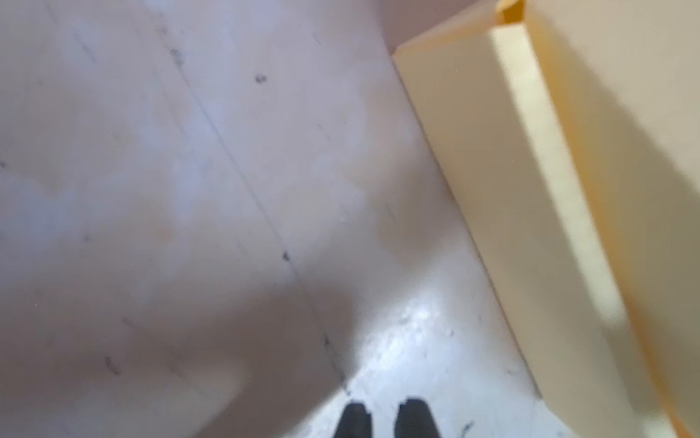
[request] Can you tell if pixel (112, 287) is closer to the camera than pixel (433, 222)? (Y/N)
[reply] Y
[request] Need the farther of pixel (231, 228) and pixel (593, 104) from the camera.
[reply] Pixel (231, 228)
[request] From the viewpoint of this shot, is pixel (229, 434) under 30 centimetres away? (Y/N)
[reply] Y
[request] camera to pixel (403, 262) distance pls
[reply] 12 centimetres
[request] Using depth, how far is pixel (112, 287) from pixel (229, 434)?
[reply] 4 centimetres
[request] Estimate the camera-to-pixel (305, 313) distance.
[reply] 11 centimetres
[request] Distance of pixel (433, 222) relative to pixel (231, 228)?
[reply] 5 centimetres
